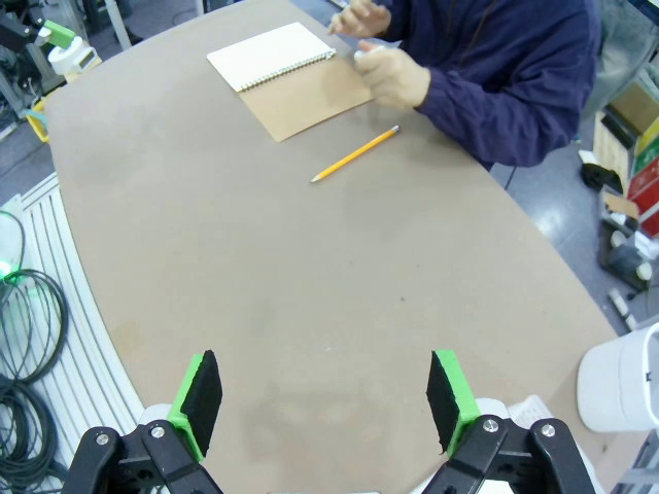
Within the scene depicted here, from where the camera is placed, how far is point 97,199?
0.500 m

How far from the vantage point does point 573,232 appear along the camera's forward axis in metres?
1.563

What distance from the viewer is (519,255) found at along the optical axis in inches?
19.60

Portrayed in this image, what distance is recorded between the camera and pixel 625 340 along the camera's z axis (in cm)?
36.0

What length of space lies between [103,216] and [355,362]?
1.371 ft

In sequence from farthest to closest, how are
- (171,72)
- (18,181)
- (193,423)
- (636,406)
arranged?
(18,181) → (171,72) → (636,406) → (193,423)

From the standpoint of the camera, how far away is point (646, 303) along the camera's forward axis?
4.689ft

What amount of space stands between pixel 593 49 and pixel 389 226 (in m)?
0.456

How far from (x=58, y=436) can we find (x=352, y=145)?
709mm

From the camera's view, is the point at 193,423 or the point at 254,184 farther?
the point at 254,184

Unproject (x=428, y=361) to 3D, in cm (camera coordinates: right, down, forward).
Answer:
(12.1, 12.7, 43.4)

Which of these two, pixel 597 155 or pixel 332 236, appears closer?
pixel 332 236

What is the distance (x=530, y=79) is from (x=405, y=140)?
0.233 m

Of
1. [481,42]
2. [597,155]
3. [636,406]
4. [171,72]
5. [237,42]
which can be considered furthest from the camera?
[597,155]

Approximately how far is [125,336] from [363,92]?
1.758ft

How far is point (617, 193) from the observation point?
5.264 feet

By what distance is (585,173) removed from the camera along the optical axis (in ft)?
5.482

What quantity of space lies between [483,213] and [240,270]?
0.356 m

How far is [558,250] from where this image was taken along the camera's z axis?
151.8 centimetres

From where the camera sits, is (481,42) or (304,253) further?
(481,42)

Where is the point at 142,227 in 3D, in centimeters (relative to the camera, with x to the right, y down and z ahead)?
(-26.4, -4.1, 48.5)

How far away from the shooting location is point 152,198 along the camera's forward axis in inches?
19.87

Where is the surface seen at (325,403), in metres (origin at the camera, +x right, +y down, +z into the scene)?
(-0.004, 0.169, 0.410)
